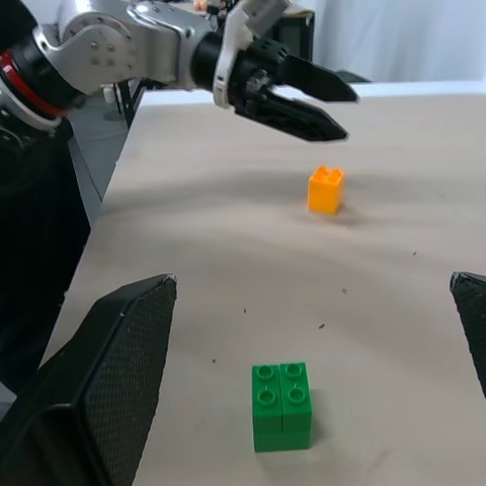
Input: How far should the jaws open to grab the orange-yellow cube?
Output: 0.033 m, roughly.
Input: length the orange-yellow cube please
Output: I make the orange-yellow cube about 0.049 m.
Input: I want to know how far the orange-yellow cube is from the camera.
Output: The orange-yellow cube sits about 0.406 m away.
